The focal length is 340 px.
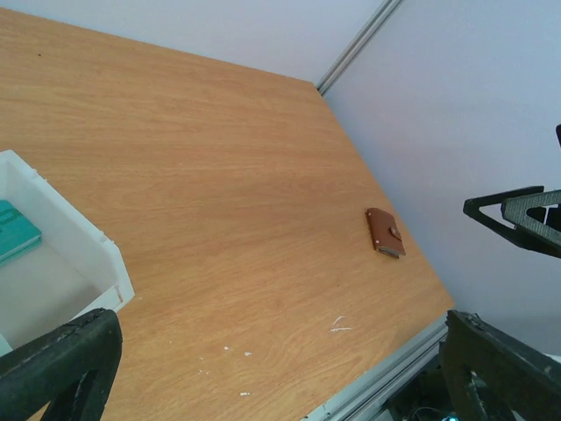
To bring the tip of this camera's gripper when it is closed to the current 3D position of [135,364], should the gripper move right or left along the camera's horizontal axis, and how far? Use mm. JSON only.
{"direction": "left", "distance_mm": 148}

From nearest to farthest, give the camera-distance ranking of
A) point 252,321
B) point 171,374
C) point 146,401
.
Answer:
point 146,401 < point 171,374 < point 252,321

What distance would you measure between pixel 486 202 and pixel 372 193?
1.581ft

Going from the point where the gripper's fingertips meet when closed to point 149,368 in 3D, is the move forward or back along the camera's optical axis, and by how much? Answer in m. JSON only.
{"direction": "forward", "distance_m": 0.261}

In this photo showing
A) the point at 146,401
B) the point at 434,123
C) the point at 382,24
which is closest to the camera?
the point at 146,401

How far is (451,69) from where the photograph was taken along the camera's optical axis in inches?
30.45

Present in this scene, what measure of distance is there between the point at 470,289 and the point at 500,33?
554 mm

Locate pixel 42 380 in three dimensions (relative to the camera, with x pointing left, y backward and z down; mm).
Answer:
(45, -65, 33)

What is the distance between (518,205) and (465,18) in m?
0.68

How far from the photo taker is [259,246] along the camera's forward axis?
53.4 cm

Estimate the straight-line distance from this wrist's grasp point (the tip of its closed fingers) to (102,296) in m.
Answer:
0.29

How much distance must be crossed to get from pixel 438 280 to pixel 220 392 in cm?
58.6

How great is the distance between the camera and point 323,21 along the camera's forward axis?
83.0 cm

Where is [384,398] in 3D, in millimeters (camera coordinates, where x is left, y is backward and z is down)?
(-159, -508, 284)

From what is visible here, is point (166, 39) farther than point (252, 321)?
Yes

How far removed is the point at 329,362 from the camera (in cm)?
48.7

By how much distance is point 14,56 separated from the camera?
0.48 m

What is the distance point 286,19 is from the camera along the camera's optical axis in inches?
30.72

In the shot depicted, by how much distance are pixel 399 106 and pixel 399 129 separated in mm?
58

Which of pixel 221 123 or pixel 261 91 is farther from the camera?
pixel 261 91

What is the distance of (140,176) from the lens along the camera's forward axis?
487mm

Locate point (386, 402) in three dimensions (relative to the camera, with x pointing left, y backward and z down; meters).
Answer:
(-0.161, -0.507, 0.289)

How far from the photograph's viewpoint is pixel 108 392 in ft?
0.29

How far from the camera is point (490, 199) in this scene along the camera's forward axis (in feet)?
1.13

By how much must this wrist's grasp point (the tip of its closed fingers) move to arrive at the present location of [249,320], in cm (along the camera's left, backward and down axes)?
(3.8, -35.8, 11.5)

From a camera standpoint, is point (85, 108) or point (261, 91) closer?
point (85, 108)

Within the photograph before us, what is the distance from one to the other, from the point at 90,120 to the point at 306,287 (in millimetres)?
407
